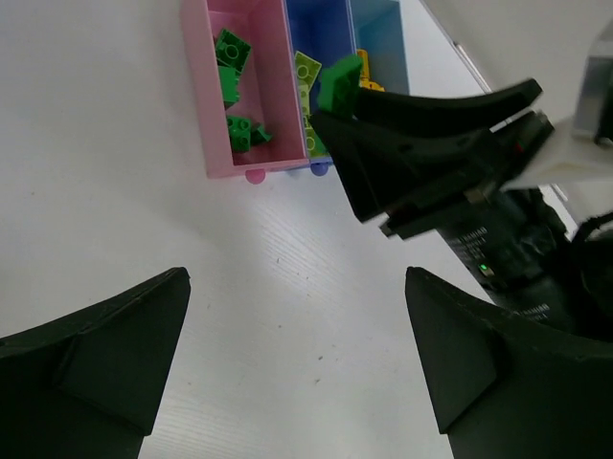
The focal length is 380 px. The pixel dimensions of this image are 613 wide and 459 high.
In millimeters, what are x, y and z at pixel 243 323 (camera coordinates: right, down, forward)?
(-69, 94, 394)

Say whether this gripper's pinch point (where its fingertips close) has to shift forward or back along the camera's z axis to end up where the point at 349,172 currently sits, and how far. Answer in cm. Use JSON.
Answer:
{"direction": "forward", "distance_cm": 9.7}

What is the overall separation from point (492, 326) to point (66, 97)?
0.357 metres

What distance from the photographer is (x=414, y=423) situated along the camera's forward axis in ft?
1.748

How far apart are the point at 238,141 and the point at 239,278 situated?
140 mm

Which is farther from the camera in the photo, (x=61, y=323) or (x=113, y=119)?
(x=113, y=119)

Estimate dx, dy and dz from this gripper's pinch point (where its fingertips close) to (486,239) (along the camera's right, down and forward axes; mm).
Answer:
(104, -14, 57)

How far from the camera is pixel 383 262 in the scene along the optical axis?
49.6cm

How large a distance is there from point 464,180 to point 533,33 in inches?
19.49

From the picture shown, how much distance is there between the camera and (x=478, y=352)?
85 millimetres

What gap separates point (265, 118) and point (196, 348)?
245 mm

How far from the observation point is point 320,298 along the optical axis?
1.456 feet

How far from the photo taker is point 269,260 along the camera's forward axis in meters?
0.409

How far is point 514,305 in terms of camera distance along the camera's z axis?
21.7cm

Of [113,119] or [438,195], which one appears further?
[113,119]

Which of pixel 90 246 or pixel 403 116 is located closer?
pixel 403 116

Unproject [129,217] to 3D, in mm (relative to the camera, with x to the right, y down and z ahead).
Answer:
(-161, -16, 335)

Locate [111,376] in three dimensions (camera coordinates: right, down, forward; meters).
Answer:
(-0.049, 0.035, 0.093)

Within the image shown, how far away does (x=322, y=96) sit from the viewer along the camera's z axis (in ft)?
0.787

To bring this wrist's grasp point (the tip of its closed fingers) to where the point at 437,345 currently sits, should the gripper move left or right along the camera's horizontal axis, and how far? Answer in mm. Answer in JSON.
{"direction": "right", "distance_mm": 44}

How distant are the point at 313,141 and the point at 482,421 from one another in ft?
1.084

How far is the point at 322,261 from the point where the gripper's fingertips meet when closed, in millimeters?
296

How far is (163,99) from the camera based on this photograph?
34.8 cm

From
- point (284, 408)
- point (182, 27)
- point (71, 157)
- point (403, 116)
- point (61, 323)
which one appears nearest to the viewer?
point (61, 323)

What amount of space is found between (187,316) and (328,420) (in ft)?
0.728

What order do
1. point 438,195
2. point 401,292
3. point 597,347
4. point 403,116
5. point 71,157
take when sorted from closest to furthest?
point 597,347 < point 438,195 < point 403,116 < point 71,157 < point 401,292

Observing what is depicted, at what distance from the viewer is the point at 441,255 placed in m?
0.556
